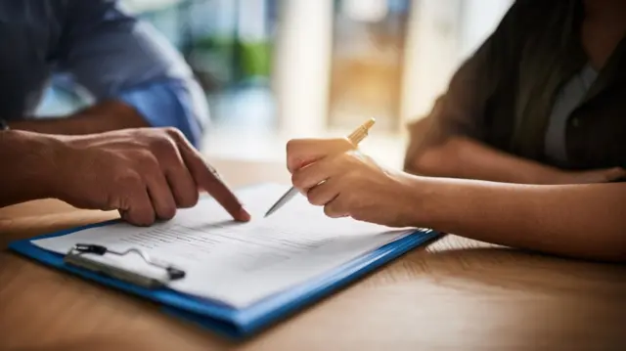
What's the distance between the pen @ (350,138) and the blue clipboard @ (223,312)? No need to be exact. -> 316mm
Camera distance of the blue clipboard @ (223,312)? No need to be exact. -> 653mm
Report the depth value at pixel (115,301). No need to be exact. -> 694mm
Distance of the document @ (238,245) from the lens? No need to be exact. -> 809mm
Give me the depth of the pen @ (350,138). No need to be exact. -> 918mm
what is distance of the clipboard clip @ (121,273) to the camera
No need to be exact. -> 714mm
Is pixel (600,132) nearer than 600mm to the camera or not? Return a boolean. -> false
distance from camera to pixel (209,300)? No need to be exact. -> 672mm
